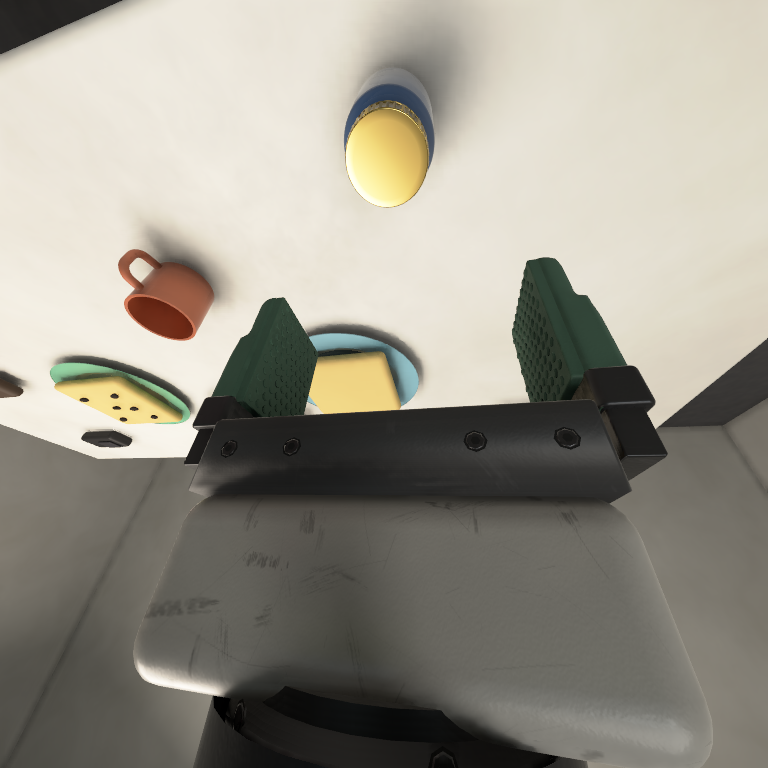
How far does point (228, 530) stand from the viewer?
61 mm

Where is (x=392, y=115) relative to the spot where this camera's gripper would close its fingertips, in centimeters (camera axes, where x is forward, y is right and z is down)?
(7.7, -0.2, -16.1)

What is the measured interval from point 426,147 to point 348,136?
0.060m

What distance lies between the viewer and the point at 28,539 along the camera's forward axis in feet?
6.823

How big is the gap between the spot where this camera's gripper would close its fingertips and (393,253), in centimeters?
30.9

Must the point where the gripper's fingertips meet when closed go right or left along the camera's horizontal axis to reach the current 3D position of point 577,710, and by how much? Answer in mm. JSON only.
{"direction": "right", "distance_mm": 17}

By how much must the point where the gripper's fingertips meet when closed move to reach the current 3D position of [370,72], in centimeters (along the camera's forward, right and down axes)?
(13.0, -2.0, -24.8)

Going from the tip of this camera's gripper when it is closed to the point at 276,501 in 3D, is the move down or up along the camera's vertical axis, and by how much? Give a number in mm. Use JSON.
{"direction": "down", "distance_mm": 57}

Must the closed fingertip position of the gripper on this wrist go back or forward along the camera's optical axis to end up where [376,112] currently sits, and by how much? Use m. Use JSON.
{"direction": "forward", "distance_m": 0.077}

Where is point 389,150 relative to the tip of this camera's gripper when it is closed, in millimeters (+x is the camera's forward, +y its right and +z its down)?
(94, -4, -149)

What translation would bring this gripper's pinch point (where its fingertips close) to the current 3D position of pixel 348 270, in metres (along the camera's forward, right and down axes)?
(0.296, -0.060, -0.137)

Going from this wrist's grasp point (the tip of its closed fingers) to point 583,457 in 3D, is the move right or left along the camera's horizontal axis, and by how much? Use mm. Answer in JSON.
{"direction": "right", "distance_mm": 30}

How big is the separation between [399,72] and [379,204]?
4.08 inches

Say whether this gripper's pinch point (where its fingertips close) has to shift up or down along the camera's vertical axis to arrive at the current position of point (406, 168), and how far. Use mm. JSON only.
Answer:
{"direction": "up", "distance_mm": 142}

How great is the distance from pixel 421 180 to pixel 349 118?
0.074 meters

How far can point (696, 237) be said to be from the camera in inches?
13.98

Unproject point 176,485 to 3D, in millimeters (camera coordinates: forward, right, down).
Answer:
(2859, -2058, 1007)

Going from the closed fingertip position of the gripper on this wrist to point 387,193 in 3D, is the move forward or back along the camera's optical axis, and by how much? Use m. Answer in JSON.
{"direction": "forward", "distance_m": 0.119}

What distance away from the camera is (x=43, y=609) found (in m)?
2.130

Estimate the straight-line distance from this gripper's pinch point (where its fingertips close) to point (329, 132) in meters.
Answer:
0.288
